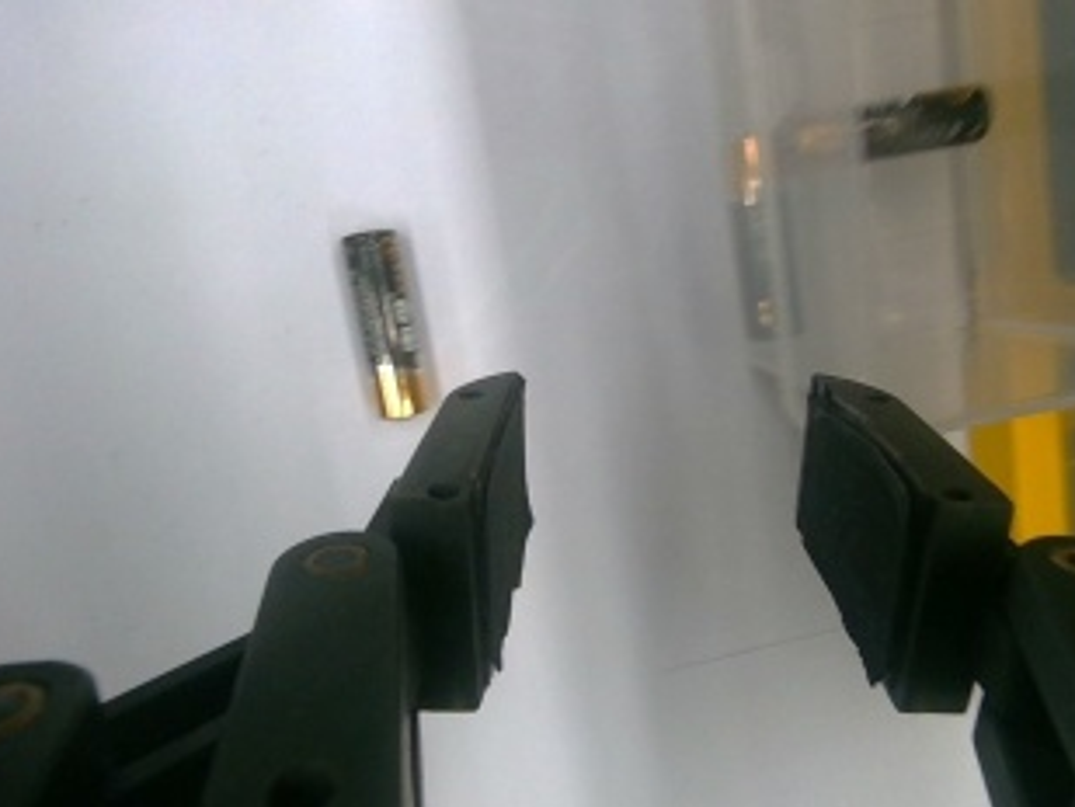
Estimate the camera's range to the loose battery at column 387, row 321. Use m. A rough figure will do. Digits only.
0.20

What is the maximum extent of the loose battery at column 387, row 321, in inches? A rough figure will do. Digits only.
2

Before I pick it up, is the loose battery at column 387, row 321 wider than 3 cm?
no

